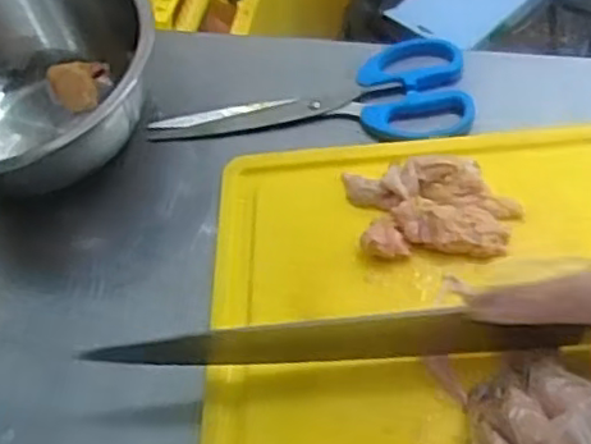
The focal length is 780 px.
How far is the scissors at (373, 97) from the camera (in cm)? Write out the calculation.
Edge pixels: (146, 126), (472, 122)
Real size across the view ≈ 21.3 cm
Apparent size = √((472 - 146)² + (126 - 122)²) = 326 px
Depth = focal length × real size / apparent size = 780 × 21.3 / 326 = 51.0 cm
